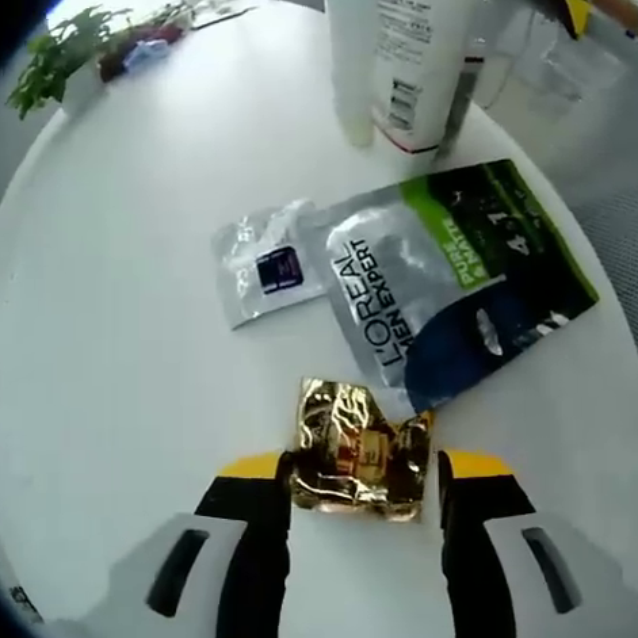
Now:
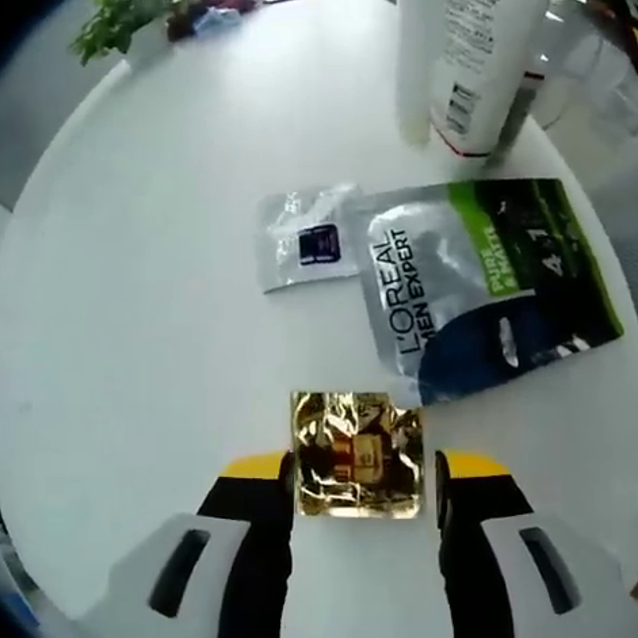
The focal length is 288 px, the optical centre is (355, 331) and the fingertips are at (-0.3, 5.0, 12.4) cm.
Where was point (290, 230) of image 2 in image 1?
[247, 259]
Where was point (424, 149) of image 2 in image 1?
[371, 152]
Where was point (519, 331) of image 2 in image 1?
[497, 318]
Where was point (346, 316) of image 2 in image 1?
[319, 337]
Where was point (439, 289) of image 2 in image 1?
[409, 292]
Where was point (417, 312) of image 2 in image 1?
[392, 320]
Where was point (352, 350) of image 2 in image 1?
[333, 371]
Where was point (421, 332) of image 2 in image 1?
[400, 340]
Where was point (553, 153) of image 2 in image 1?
[499, 133]
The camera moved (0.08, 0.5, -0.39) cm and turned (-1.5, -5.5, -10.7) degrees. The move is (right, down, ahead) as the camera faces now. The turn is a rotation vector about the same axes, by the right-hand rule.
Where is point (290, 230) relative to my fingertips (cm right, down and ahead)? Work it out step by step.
Match in image 1: (247, 259)
Lens distortion: small
Corrected for the turn = (247, 259) rotated by (1.5, 5.5, 10.7) degrees = (292, 237)
Shift in y = 237 − 230 = 7 px, too small to triangulate
Depth ≈ 15.3 cm
Right of the camera ≈ -3.7 cm
Down from the camera ≈ -5.7 cm
From the fingertips = (right, down, depth) − fingertips = (-3.7, -5.7, 15.3) − (-0.3, 5.0, 12.4) = (-3.4, -10.7, 2.9) cm
Between the fingers? no
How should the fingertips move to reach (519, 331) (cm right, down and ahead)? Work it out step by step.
Match in image 1: (497, 318)
Lens distortion: too large to triangulate
Depth ≈ 13.0 cm
Right of the camera ≈ 8.4 cm
Down from the camera ≈ 0.0 cm
From the fingertips = (right, down, depth) − fingertips = (8.4, 0.0, 13.0) − (-0.3, 5.0, 12.4) = (8.7, -5.0, 0.6) cm
Between the fingers? no
